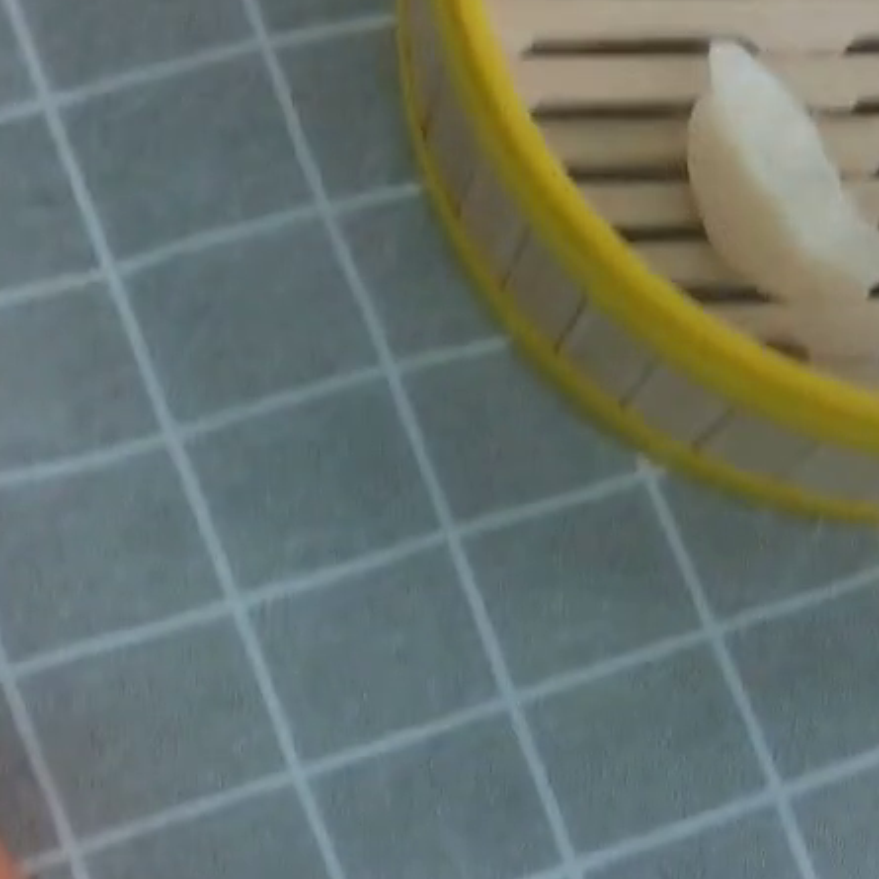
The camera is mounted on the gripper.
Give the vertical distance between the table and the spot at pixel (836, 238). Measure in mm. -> 34
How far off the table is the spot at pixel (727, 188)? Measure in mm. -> 34
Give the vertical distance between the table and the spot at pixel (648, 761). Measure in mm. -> 0
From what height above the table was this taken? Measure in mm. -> 377
